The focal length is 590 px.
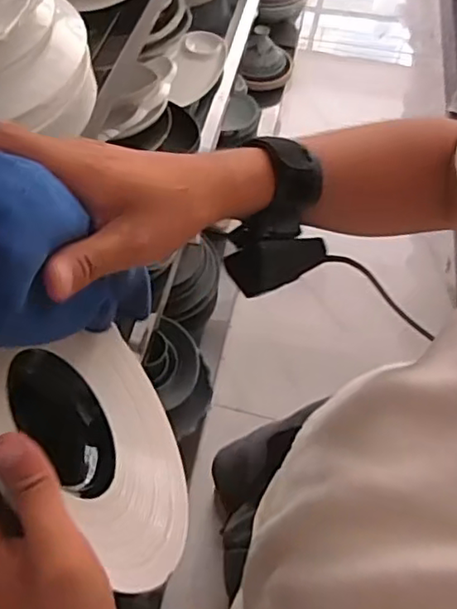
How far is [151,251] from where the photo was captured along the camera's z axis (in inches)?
11.41

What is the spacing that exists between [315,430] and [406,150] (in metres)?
0.215

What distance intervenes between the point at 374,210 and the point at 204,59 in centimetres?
97.4

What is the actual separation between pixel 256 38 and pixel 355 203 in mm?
1729

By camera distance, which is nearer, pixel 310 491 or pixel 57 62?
pixel 310 491

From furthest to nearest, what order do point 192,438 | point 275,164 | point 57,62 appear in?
point 192,438 → point 57,62 → point 275,164

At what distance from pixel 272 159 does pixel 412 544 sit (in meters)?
0.200

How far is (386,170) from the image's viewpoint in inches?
16.37

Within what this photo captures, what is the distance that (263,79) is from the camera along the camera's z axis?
1903 mm

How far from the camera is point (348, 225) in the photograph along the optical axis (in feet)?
1.394

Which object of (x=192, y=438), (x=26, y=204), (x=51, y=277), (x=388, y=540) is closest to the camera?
(x=26, y=204)

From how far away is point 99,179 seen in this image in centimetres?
26.9

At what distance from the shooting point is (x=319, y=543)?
14.03 inches

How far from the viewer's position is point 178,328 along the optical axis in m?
1.189

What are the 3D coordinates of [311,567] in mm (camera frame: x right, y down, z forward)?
(43, 140, 355)

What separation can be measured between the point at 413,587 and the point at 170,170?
21.5cm

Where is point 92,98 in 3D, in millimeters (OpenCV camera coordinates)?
(-165, -252, 669)

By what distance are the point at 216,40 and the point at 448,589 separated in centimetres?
127.5

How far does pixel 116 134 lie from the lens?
36.53 inches

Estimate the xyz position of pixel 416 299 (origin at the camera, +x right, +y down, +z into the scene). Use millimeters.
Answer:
(509, -30, 1701)

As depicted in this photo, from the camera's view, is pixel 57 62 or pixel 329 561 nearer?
pixel 329 561

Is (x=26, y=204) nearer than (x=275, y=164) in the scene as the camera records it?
Yes

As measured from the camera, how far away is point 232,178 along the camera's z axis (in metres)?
0.326
